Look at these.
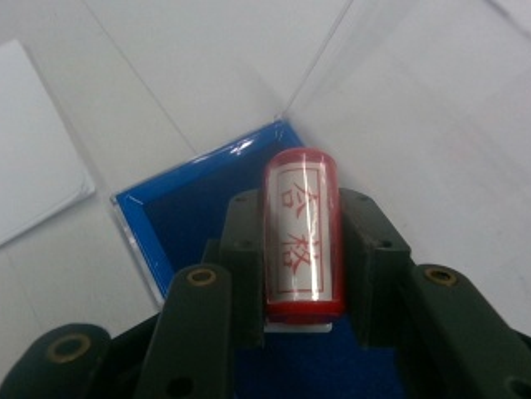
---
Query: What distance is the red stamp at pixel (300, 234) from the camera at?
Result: 8.9 cm.
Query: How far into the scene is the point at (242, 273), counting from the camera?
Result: 7.6 cm.
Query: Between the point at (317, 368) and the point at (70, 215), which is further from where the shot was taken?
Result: The point at (70, 215).
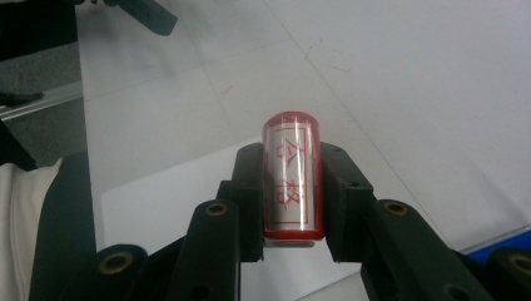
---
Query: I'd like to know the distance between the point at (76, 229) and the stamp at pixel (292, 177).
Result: 21.2 cm.
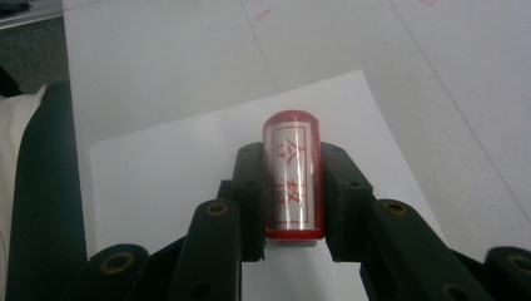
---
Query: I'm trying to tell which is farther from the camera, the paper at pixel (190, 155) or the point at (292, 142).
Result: The paper at pixel (190, 155).
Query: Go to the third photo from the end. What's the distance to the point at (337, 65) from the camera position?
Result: 20.7 cm.
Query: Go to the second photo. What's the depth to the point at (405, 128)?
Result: 20.8 cm.
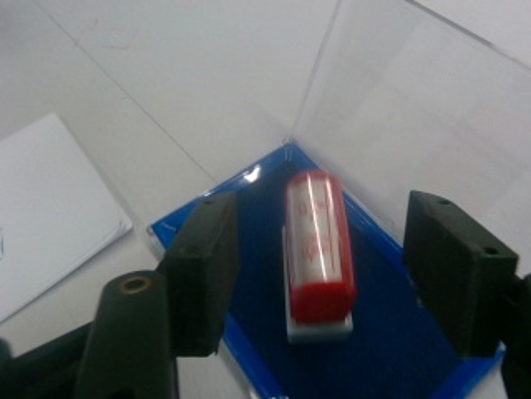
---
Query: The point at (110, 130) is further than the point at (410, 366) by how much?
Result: 9.9 cm.
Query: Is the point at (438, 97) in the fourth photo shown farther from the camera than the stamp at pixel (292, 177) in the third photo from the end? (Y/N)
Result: Y.
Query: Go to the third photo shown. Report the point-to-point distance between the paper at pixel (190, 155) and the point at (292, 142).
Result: 6.3 cm.
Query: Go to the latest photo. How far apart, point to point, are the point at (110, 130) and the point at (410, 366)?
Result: 20.7 cm.
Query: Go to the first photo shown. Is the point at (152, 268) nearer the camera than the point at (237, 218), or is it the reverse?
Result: The point at (237, 218).
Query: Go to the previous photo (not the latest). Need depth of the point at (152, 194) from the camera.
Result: 12.8 cm.
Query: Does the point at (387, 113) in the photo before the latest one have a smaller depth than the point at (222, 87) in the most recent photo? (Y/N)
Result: Y.
